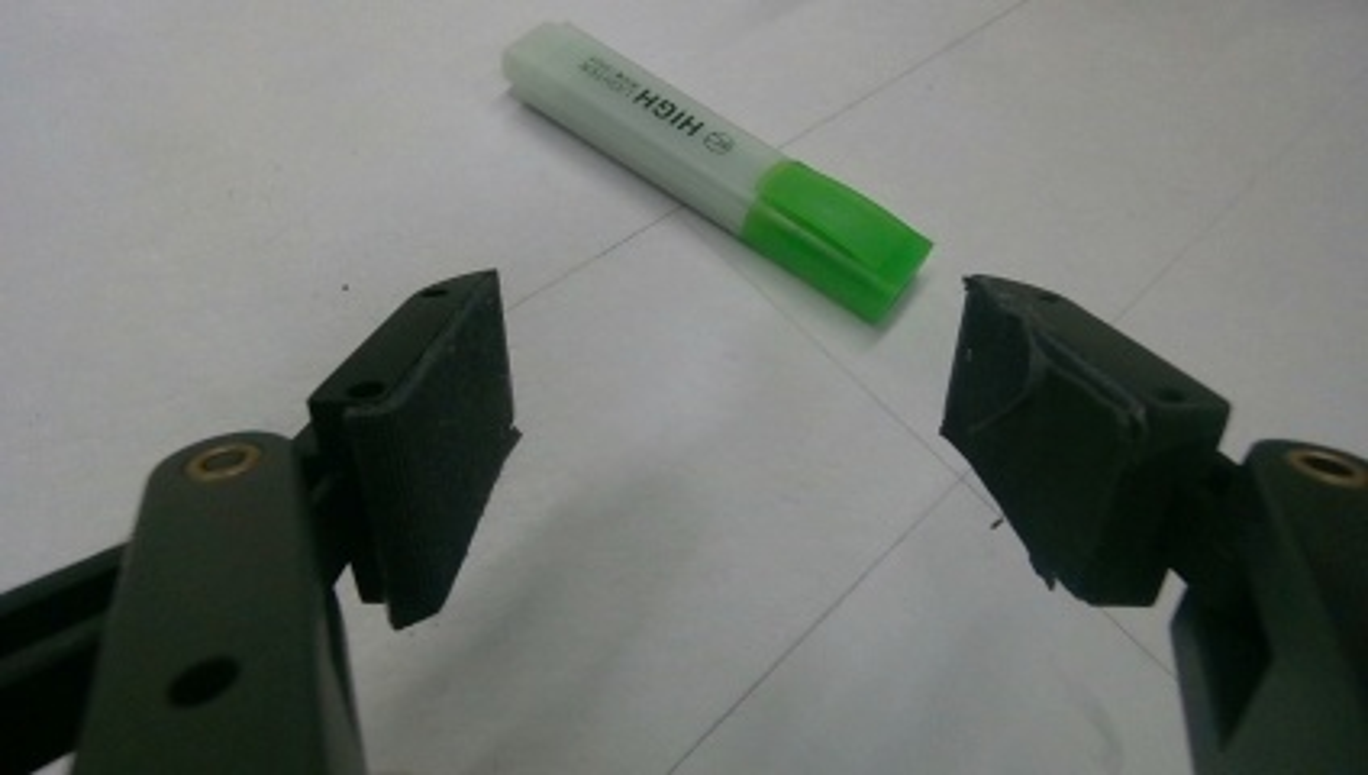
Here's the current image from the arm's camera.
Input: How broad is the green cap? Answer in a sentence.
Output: From the image, the width of the green cap is estimated at 2.3 cm.
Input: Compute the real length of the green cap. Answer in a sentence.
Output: Measured along its longest side, the green cap is about 4.0 cm.
